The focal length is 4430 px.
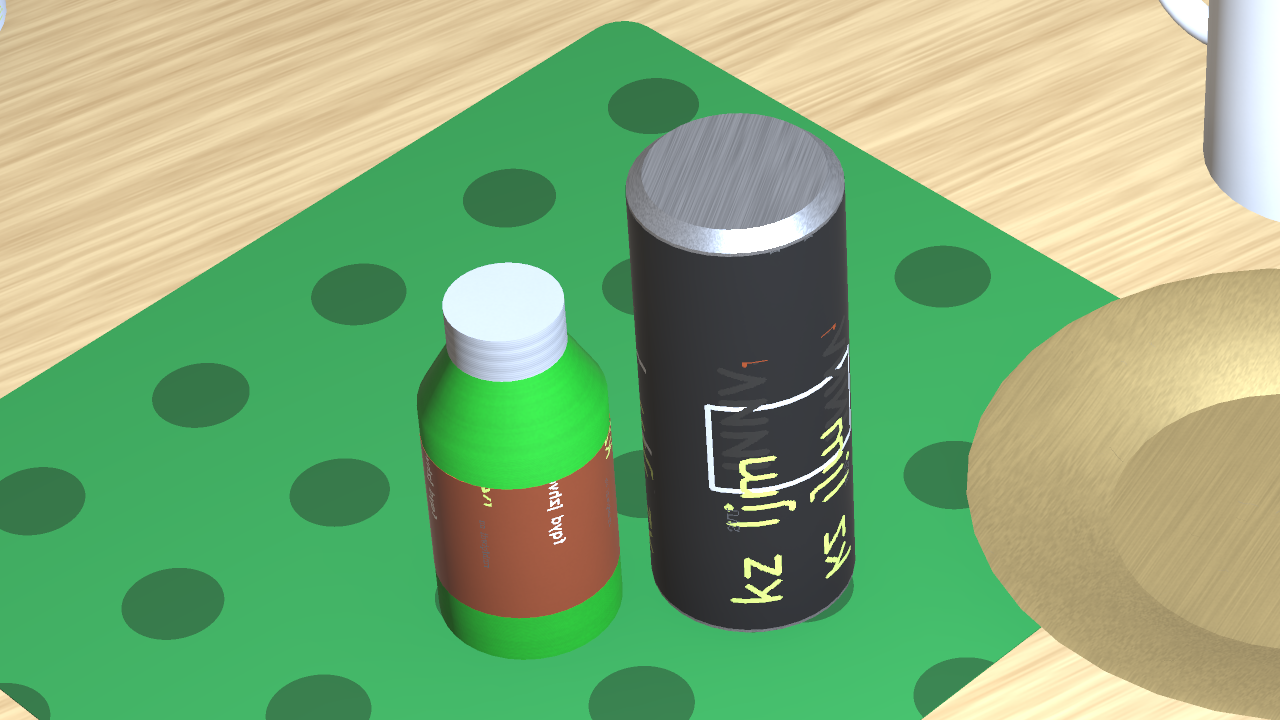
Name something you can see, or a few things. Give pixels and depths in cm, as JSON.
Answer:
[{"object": "can", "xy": [744, 369], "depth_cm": 107.4}]

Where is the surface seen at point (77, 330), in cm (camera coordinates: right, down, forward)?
(-15.8, -0.8, 124.3)

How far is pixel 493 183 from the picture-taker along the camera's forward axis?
128.3 cm

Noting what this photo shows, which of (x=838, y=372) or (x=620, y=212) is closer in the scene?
(x=838, y=372)

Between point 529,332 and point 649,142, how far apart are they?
8.86 inches

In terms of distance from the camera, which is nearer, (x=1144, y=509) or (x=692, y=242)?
(x=692, y=242)

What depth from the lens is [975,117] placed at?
4.249 ft

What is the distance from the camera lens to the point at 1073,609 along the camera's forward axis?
3.670ft

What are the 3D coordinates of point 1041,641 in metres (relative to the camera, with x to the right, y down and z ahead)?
(0.103, 0.072, 1.131)

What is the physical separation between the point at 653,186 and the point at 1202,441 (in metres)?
0.196

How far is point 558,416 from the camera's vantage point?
109.0 centimetres

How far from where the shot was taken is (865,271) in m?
1.244

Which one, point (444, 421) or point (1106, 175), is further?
point (1106, 175)

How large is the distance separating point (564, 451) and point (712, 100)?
240 mm

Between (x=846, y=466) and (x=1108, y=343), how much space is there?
111 mm

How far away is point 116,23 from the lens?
1.352 meters

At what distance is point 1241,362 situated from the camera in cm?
119.4

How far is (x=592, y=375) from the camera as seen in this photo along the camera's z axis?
1.102 metres
